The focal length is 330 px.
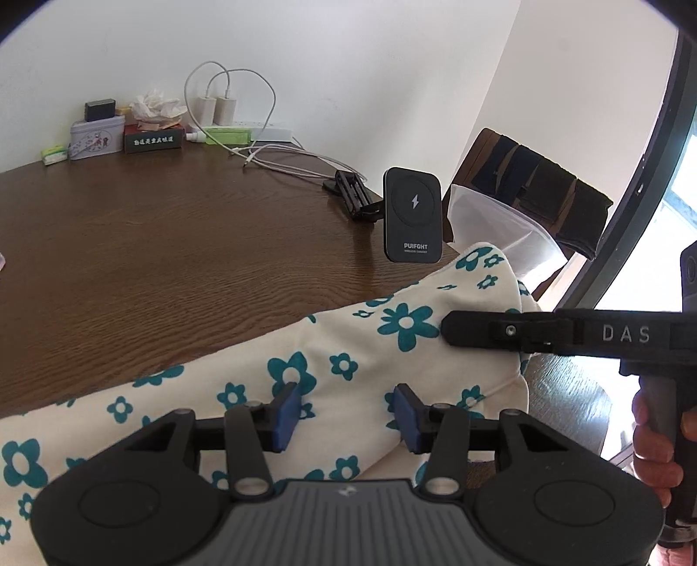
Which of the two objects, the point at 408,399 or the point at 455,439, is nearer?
the point at 455,439

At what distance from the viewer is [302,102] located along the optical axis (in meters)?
0.62

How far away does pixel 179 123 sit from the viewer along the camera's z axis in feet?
1.54

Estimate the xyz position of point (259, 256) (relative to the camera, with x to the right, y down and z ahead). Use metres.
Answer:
(-0.077, -0.052, 0.275)

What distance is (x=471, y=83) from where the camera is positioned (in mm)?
839

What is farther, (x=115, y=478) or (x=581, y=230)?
(x=581, y=230)

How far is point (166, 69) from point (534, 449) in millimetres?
715

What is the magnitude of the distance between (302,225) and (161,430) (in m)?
0.29

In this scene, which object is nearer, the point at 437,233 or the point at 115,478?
the point at 115,478

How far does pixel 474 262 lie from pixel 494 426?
0.380ft

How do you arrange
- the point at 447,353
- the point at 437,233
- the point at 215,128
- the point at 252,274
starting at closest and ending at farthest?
the point at 447,353, the point at 252,274, the point at 437,233, the point at 215,128

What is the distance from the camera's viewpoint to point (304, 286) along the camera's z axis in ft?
0.86

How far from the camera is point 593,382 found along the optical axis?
279 mm

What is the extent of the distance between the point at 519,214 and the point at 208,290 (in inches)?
24.19

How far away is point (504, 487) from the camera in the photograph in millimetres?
56

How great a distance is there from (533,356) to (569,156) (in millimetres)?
941

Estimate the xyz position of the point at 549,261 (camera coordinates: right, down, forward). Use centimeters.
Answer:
(39.1, -10.6, 53.5)

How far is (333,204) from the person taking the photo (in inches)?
15.99

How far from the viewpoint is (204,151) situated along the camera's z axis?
465 mm

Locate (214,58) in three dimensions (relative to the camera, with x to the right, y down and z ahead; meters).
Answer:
(-0.259, -0.501, 0.440)

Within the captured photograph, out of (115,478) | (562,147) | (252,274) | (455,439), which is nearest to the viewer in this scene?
(115,478)

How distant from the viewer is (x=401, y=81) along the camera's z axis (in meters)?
0.72

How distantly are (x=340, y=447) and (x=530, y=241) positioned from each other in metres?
0.59
